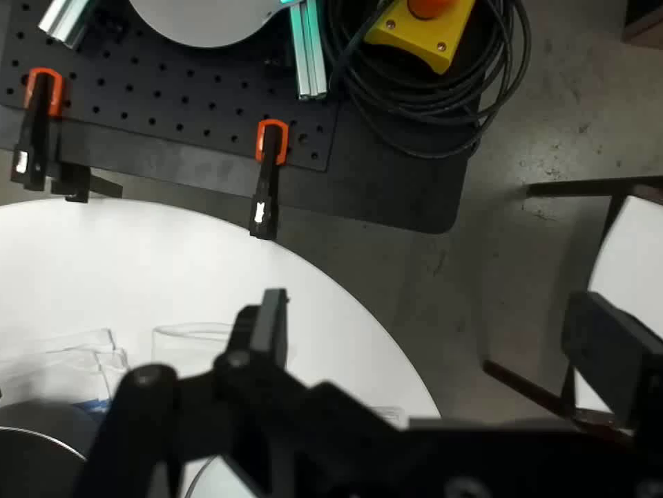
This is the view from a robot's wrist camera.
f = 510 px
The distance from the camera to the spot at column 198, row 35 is 48 centimetres.
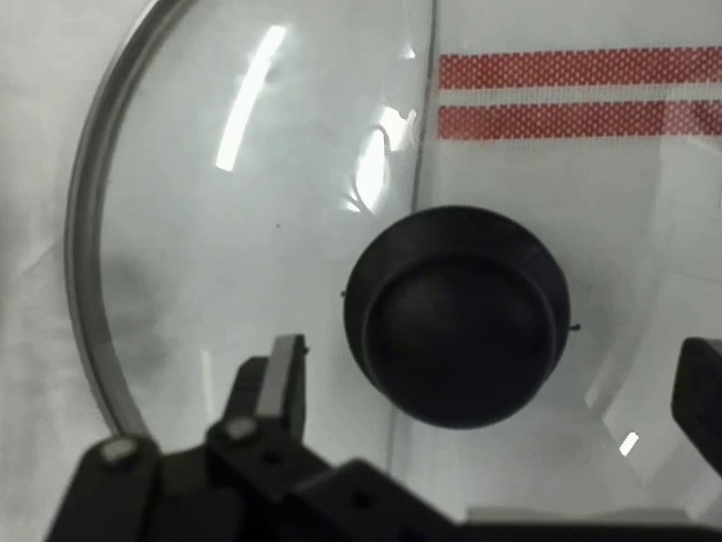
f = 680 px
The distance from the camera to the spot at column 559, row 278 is 18 centimetres.
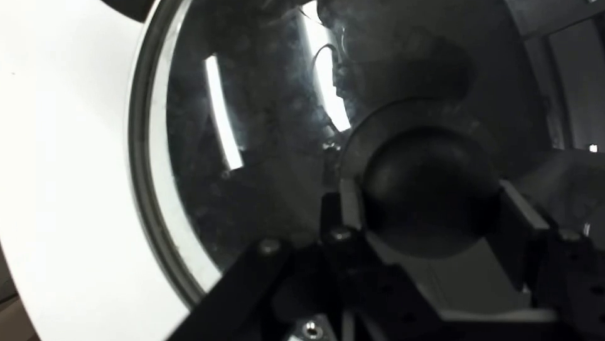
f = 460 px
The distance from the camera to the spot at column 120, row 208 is 39 centimetres.
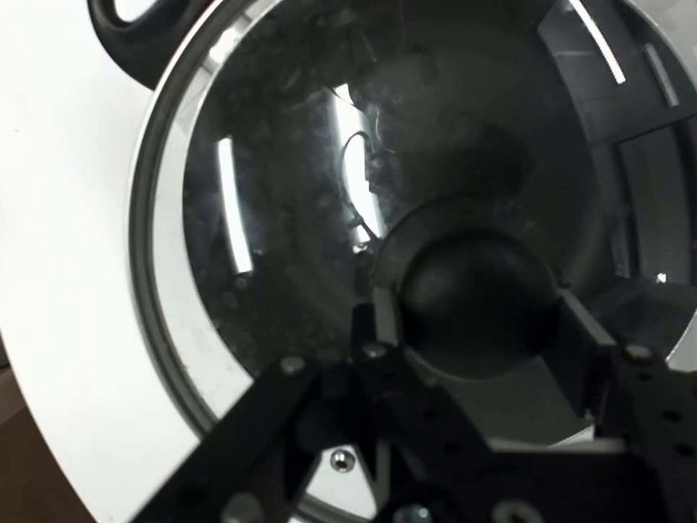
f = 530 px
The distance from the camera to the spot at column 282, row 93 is 20 centimetres.
